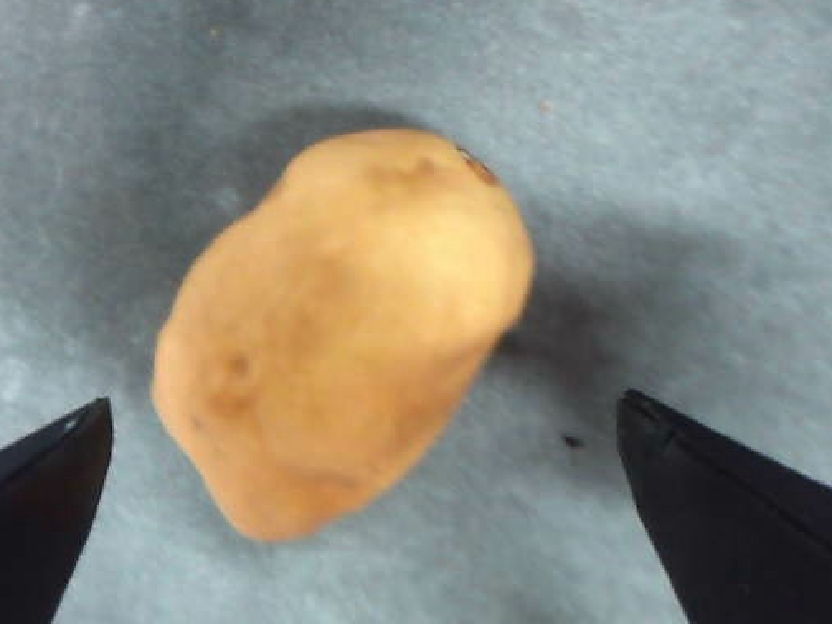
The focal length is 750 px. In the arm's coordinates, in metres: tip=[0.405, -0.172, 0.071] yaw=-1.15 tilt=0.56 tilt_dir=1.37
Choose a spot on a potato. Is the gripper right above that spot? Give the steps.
Potato: at (342, 326)
Where the gripper would land: (386, 410)
Gap right in the image ~ -0.007 m
Gap up in the image ~ 0.016 m
Image right, in the arm's axes = (cos(yaw), sin(yaw)) = (cos(-1.15), sin(-1.15)) = (0.408, -0.913)
Image up, in the arm's axes = (-sin(yaw), cos(yaw)) = (0.913, 0.408)
Move = gap right * image right + gap up * image up = -0.007 * (0.408, -0.913) + 0.016 * (0.913, 0.408) = (0.012, 0.013) m
New position = tip + move = (0.405, -0.172) + (0.012, 0.013) = (0.417, -0.159) m
Distance to move = sqrt(0.012**2 + 0.013**2) = 0.018 m
Lined up (within 0.02 m)? 0.018 < 0.02, so yes
